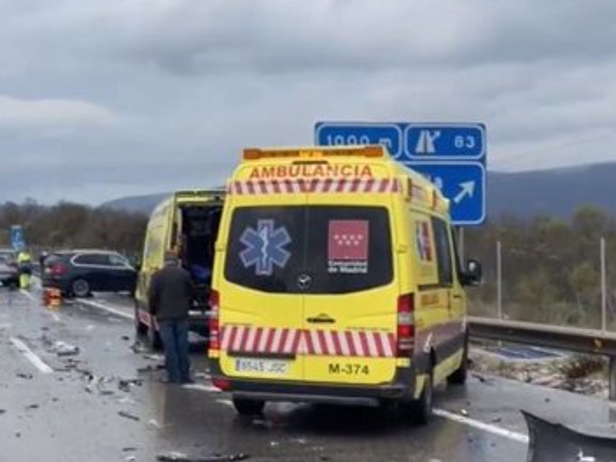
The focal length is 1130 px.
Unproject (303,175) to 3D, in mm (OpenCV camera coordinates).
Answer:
(-43, -507, 10472)

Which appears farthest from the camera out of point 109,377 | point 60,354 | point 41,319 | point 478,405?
point 41,319

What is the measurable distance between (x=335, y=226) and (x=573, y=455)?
118 inches

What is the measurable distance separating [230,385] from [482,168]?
393 inches

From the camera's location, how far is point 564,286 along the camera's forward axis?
27.2 m

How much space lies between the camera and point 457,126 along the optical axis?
19536 mm

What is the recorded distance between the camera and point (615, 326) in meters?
21.8

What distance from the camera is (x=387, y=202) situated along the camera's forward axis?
33.4 ft

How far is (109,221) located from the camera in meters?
74.6

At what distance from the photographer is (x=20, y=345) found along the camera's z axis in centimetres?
1955

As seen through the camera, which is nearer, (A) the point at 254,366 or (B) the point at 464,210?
(A) the point at 254,366

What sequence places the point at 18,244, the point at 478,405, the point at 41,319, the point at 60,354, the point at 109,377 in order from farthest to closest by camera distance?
the point at 18,244, the point at 41,319, the point at 60,354, the point at 109,377, the point at 478,405

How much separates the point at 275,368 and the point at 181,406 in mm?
2121

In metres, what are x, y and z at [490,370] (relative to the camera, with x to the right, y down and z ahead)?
(2.65, 2.03, 16.79)

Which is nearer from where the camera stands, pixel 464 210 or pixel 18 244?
pixel 464 210

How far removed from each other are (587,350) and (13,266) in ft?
114

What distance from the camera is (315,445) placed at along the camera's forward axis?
9.67m

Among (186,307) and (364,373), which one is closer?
(364,373)

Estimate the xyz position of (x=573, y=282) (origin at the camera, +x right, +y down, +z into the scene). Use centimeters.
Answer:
(618, 122, 2720)

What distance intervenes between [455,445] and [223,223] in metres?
2.95

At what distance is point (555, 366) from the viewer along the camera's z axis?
55.1 feet

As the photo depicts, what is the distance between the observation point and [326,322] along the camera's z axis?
33.3 feet

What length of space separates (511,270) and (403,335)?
17968 millimetres
